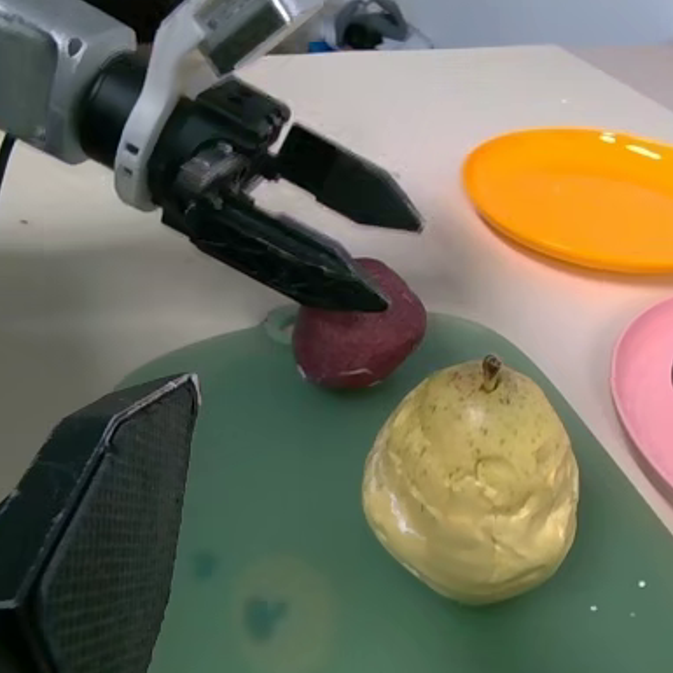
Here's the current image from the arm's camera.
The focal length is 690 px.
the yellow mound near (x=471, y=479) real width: 7cm
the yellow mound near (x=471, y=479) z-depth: 20cm
